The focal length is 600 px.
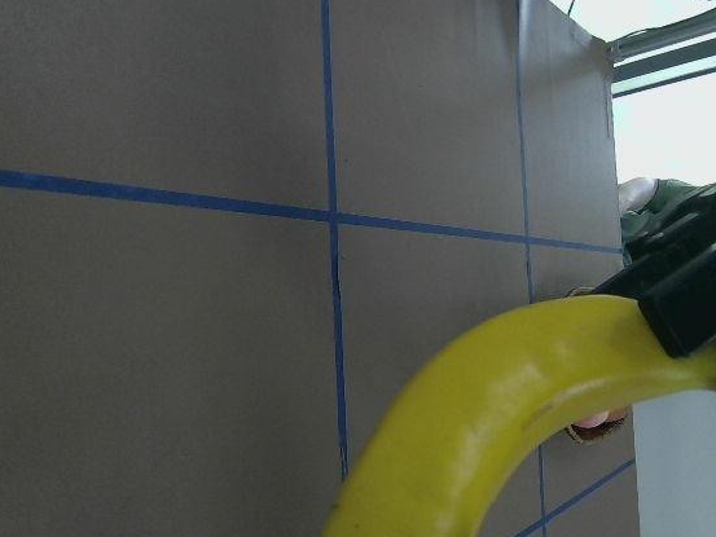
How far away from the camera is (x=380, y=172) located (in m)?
0.63

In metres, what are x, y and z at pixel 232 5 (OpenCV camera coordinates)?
(-0.103, -0.216, 0.498)

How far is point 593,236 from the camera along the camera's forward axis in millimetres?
1058

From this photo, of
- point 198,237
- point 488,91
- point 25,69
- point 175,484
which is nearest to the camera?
point 25,69

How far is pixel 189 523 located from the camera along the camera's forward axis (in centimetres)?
43.1

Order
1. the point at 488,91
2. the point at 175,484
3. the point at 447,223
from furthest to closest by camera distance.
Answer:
the point at 488,91 → the point at 447,223 → the point at 175,484

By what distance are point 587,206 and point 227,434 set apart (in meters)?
0.80

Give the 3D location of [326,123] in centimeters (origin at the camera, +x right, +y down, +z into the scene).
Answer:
(-2.9, -13.7, 57.3)

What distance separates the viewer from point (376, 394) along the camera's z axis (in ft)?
1.96

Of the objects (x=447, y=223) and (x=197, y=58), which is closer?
(x=197, y=58)

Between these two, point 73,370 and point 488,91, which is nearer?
point 73,370

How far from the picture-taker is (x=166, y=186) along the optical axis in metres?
0.44

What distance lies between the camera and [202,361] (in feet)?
1.48

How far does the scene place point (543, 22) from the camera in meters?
0.96

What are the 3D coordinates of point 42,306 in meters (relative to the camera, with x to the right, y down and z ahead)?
(-0.195, 0.023, 0.369)

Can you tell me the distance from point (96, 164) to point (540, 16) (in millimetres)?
792

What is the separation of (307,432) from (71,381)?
0.700ft

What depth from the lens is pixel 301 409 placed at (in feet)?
1.71

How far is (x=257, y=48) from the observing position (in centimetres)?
51.5

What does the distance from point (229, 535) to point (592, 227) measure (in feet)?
2.75

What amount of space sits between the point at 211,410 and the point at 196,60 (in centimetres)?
27.0

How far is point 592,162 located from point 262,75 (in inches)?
29.70

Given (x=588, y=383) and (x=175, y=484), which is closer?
(x=588, y=383)
